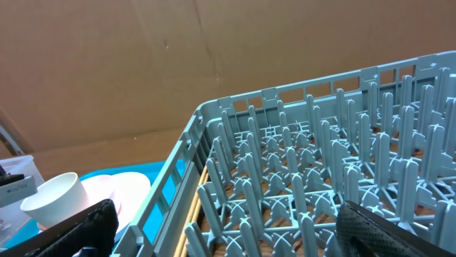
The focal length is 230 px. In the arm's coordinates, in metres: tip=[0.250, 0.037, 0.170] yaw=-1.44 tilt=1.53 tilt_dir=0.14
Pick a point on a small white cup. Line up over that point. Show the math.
Small white cup: pixel (53, 200)
Where the gripper would land: below the image
Error right in the image ≈ -0.267 m
Error up in the image ≈ 0.163 m
Image right, in the arm's axes = (cos(yaw), sin(yaw)) = (cos(-1.44), sin(-1.44)) = (0.130, -0.991)
Image up, in the arm's axes = (-sin(yaw), cos(yaw)) = (0.991, 0.130)
Move = error right × image right + error up × image up = -0.267 × (0.130, -0.991) + 0.163 × (0.991, 0.130) = (0.127, 0.286) m
Goal = tip + move = (0.250, 0.037) + (0.127, 0.286) = (0.377, 0.323) m
Length of the move = √(0.127² + 0.286²) = 0.313 m
Lined up already (within 0.02 m)? 0.313 ≥ 0.02, so no
